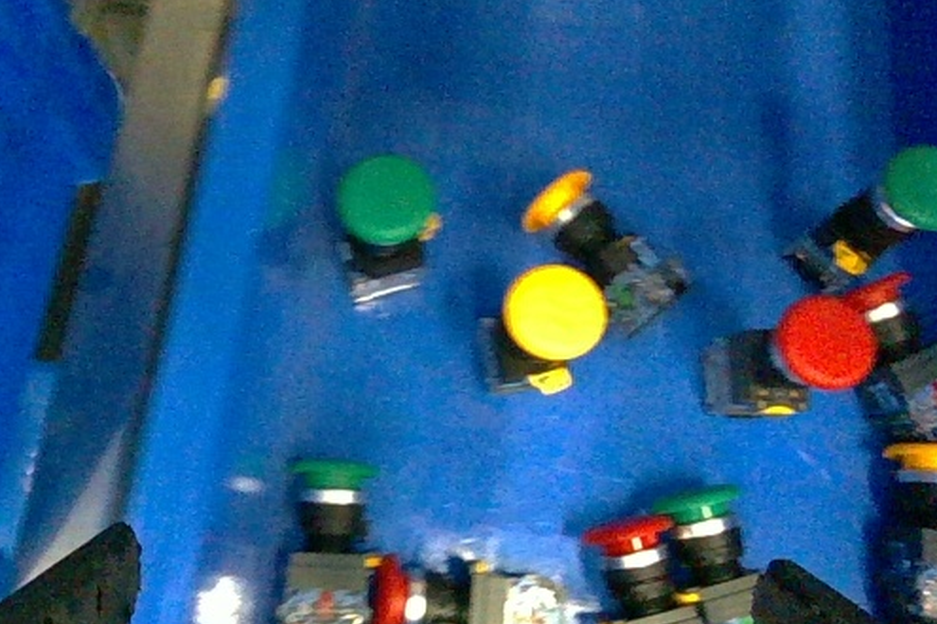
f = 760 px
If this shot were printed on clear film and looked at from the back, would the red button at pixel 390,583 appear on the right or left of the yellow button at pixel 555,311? right
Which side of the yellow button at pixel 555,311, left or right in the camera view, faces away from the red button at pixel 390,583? right
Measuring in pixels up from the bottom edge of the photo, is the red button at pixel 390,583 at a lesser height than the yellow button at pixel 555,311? yes
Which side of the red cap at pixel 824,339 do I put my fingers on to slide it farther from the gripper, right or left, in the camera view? left
